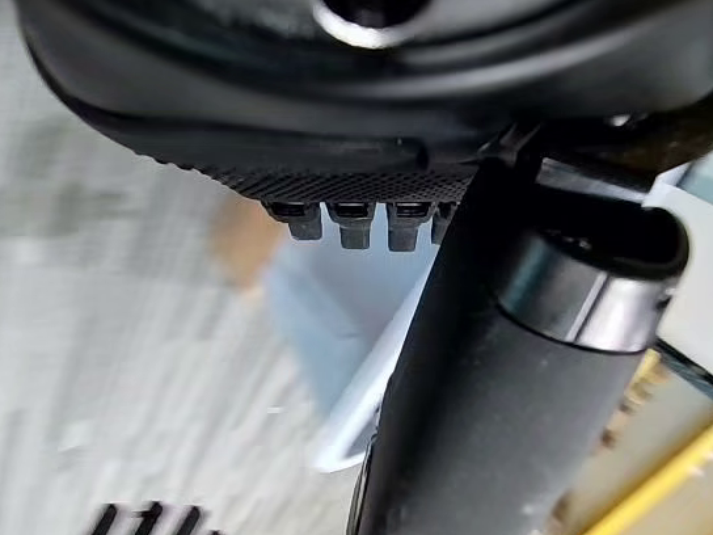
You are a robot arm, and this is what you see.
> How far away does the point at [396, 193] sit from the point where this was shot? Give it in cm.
Close to 9.5 cm.
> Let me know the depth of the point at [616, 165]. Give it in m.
Roughly 0.050 m.
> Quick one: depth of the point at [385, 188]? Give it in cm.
Roughly 8.8 cm.
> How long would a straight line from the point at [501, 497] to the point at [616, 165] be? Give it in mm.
Around 55 mm.
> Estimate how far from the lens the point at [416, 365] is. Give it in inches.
It's roughly 2.5 in from the lens.
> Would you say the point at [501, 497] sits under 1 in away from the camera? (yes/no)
no
